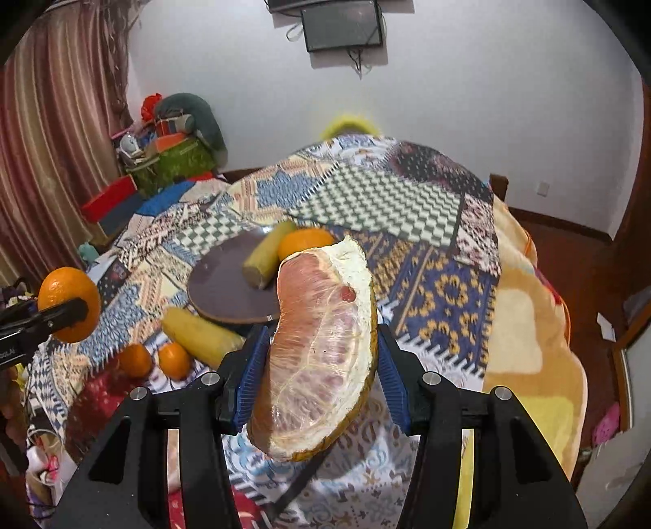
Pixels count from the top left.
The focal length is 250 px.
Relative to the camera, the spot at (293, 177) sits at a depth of 49.9cm.
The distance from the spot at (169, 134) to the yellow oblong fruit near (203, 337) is 164.0cm.
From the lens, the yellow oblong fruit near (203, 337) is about 20.0cm away.
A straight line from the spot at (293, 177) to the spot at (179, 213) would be 24.8cm long.
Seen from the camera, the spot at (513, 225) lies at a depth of 38.5cm.
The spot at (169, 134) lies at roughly 124.3cm from the camera.
